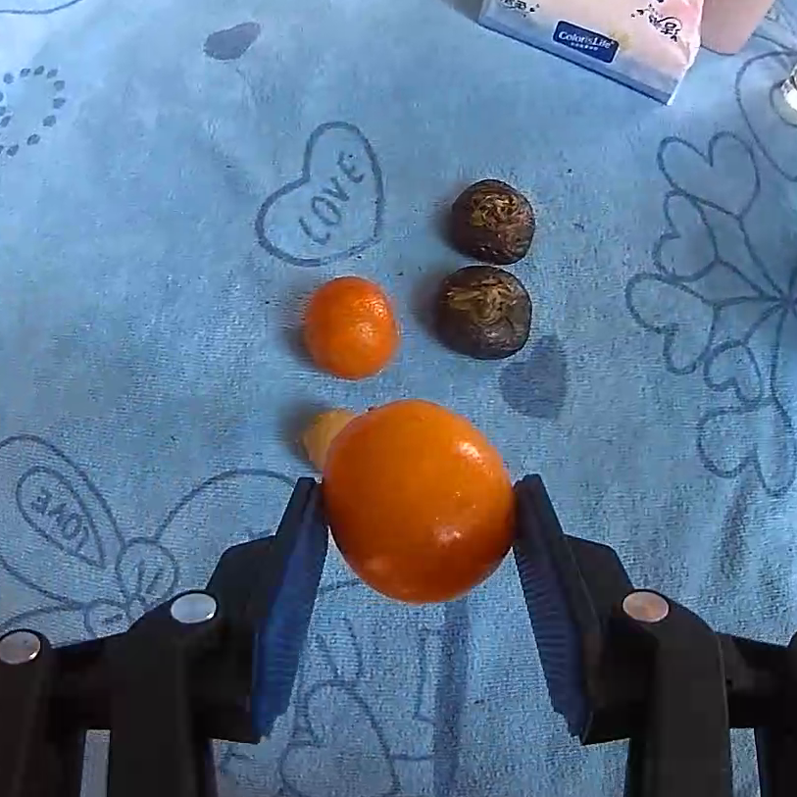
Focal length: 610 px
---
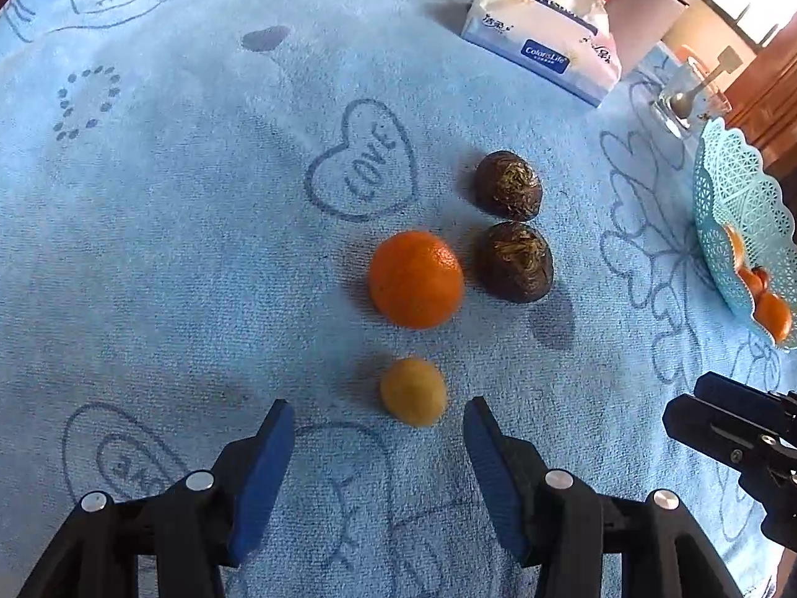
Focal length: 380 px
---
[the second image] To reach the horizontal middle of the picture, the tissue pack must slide left.
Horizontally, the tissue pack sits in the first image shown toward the right.
